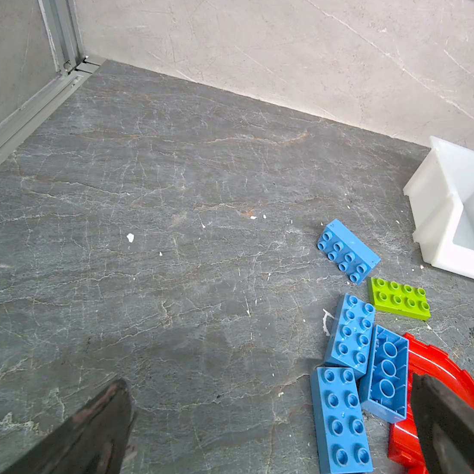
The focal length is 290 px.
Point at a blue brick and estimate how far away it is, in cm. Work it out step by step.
Pixel: (336, 406)
Endpoints: (315, 422), (363, 417)
Size in the image = √((363 − 315)² + (422 − 417)²) = 48 px
Physical size ≈ 3.7 cm
Distance = focal length × physical size ÷ size in the image = 290 × 3.7 ÷ 48 = 22.4 cm
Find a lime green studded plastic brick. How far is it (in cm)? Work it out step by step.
Pixel: (396, 299)
Endpoints: (371, 292), (428, 305)
Size in the image = √((428 − 371)² + (305 − 292)²) = 58 px
Physical size ≈ 6.4 cm
Distance = focal length × physical size ÷ size in the image = 290 × 6.4 ÷ 58 = 32.0 cm
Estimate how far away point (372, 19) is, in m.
0.455
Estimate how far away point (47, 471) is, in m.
0.061
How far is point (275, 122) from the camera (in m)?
0.481
